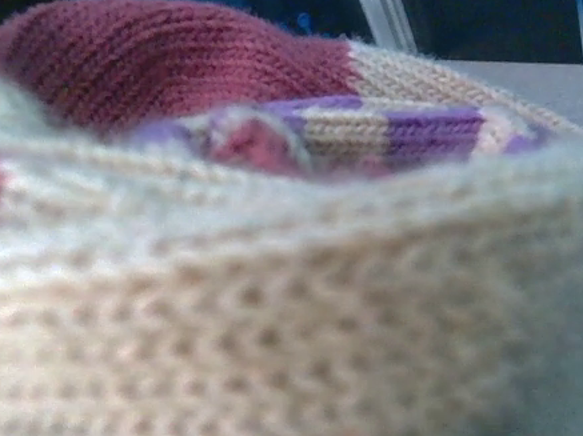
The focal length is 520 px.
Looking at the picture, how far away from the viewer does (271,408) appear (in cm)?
4.3

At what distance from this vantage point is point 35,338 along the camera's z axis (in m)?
0.04

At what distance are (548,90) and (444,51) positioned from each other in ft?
0.79

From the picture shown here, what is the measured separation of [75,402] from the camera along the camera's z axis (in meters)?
0.04

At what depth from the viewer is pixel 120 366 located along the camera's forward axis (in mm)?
43

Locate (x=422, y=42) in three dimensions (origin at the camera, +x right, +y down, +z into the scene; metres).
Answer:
(0.196, -0.263, 0.779)

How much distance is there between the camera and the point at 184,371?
4.3cm

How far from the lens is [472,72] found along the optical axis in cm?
66.8

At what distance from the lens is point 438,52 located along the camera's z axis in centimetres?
75.5

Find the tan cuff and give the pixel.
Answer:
(266, 364)

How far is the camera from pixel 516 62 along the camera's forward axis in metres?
0.63

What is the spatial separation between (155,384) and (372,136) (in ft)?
0.11

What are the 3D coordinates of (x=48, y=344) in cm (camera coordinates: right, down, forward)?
(-2.0, 1.0, 4.3)

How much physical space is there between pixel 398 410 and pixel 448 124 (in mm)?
31
